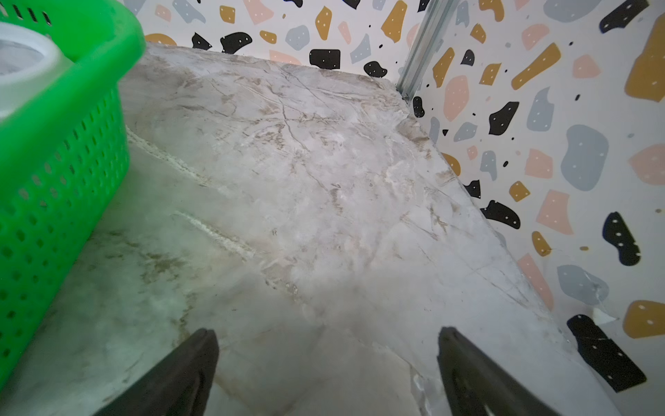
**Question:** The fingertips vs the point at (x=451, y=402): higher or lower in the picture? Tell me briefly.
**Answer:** In the picture, the fingertips appear higher than the point at (x=451, y=402).

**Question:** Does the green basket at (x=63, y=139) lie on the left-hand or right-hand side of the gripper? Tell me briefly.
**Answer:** Easy: left.

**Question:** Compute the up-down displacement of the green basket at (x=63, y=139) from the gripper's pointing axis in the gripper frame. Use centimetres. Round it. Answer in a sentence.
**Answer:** I'd say 7 cm up.

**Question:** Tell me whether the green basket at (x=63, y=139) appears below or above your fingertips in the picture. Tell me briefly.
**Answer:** The green basket at (x=63, y=139) appears above the fingertips in the picture.

